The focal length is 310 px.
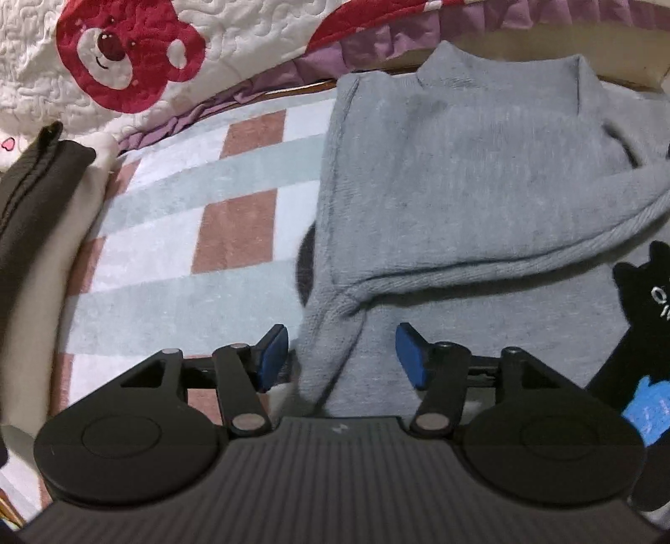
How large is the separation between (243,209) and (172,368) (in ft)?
0.581

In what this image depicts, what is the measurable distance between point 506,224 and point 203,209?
0.767ft

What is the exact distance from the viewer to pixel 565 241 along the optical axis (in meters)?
0.148

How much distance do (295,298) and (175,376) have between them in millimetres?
117

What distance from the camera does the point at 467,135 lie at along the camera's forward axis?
0.698ft

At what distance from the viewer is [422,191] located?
188mm

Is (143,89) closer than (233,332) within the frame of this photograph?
No

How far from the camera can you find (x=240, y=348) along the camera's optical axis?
10.0cm

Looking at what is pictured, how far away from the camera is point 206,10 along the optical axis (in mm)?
240

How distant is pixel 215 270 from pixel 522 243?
20.2cm

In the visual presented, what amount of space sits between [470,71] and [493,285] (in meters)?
0.231

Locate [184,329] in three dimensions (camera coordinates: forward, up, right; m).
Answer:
(0.193, -0.049, -0.106)

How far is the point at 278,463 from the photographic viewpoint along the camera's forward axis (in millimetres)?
48

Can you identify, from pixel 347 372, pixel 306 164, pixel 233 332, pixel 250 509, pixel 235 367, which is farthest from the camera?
pixel 306 164

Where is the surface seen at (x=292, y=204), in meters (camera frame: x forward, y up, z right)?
(0.232, 0.040, -0.034)

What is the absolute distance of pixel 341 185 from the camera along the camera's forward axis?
195 mm

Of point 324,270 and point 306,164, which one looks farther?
point 306,164

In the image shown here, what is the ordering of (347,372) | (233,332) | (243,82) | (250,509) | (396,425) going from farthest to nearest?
(243,82) → (233,332) → (347,372) → (396,425) → (250,509)

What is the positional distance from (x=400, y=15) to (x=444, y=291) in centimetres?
30.3

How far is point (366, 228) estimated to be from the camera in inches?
7.02

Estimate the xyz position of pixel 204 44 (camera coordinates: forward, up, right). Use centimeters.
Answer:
(27.5, 24.9, -15.5)

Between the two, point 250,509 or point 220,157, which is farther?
point 220,157

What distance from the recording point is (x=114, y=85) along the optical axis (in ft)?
0.974
